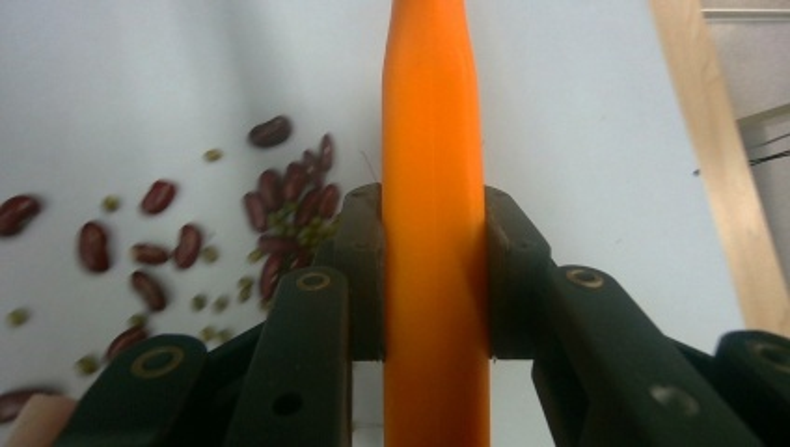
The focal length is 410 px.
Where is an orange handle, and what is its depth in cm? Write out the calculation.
Position in the image: (431, 189)
Endpoints: (384, 223), (483, 223)
Span in pixels = 483 - 384 = 99 px
True span ~ 2.0 cm
Distance from the camera = focal length * true span / span in pixels = 410 * 2.0 / 99 = 8.3 cm
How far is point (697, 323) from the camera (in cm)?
24.4
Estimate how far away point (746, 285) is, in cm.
29.6
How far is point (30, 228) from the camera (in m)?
0.125
